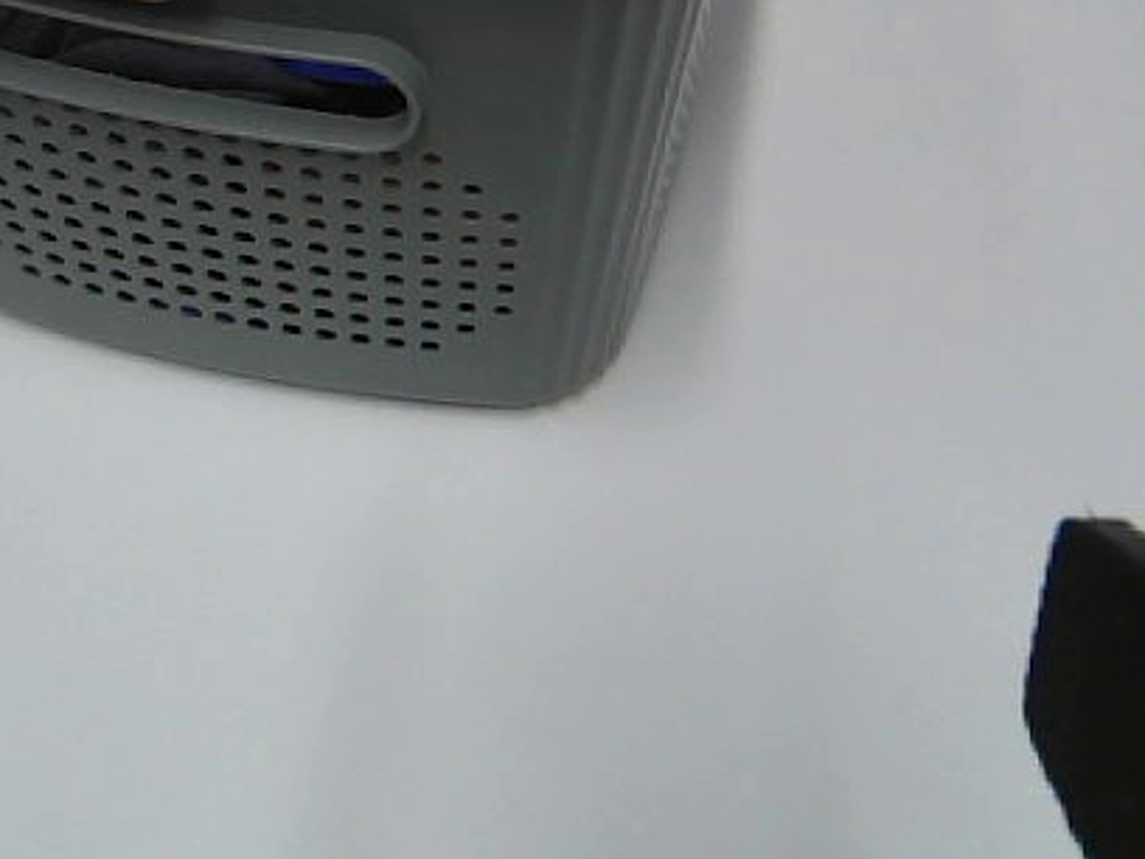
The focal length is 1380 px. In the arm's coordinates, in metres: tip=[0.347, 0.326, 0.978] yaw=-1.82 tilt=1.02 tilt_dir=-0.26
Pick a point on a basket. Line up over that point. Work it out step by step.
Basket: pixel (293, 237)
Spot straight below the gripper: below the picture
Error right in the picture ≈ -0.042 m
Error up in the picture ≈ 0.183 m
Picture right, in the arm's axes = (cos(yaw), sin(yaw)) = (cos(-1.82), sin(-1.82)) = (-0.247, -0.969)
Picture up, in the arm's axes = (-sin(yaw), cos(yaw)) = (0.969, -0.247)
Move = error right · picture right + error up · picture up = -0.042 · (-0.247, -0.969) + 0.183 · (0.969, -0.247) = (0.188, -0.005) m
Goal = tip + move = (0.347, 0.326) + (0.188, -0.005) = (0.535, 0.321) m
Distance to move = √(0.188² + (-0.005)²) = 0.188 m
Lined up already (within 0.02 m)? 0.188 ≥ 0.02, so no
